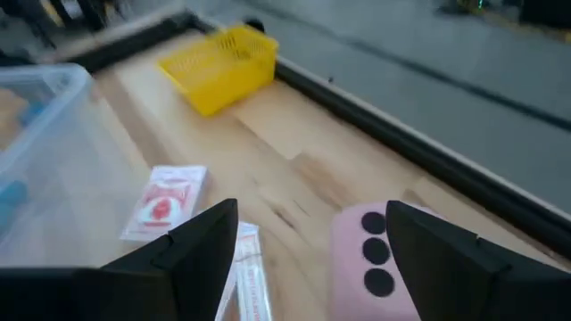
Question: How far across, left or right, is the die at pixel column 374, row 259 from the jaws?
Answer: Right 43 millimetres

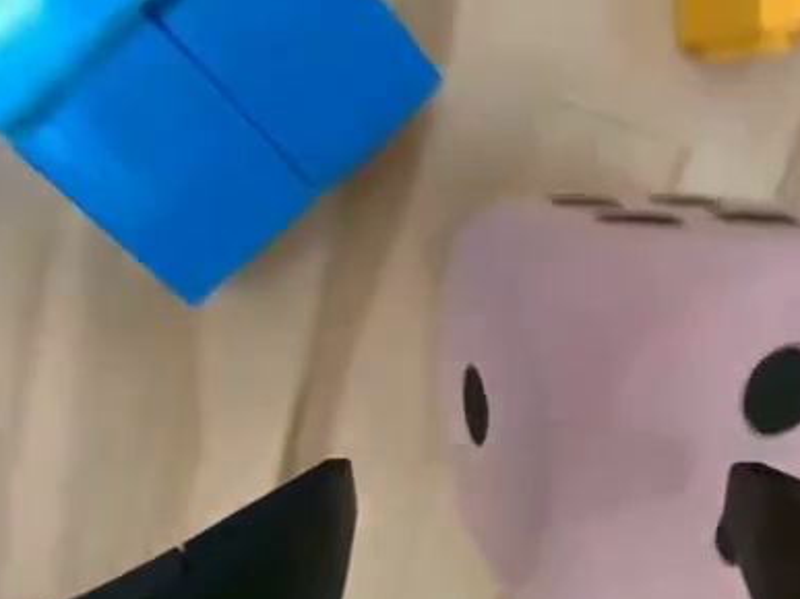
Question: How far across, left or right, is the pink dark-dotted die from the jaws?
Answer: Right 22 millimetres

